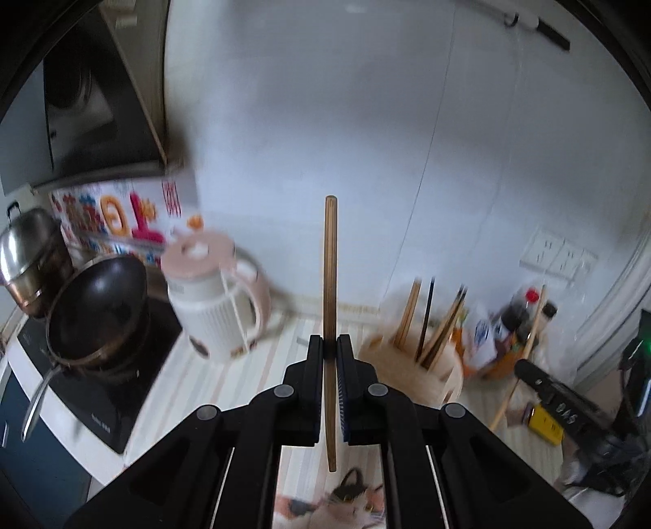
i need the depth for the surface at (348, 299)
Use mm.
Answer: 553 millimeters
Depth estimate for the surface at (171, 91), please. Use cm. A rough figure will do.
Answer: 28 centimeters
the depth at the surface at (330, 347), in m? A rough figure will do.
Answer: 0.12 meters
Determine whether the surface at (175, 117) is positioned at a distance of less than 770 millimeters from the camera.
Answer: yes
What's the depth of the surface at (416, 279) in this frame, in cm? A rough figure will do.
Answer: 48 centimeters
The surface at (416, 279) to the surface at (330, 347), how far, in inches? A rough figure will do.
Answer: 16 inches
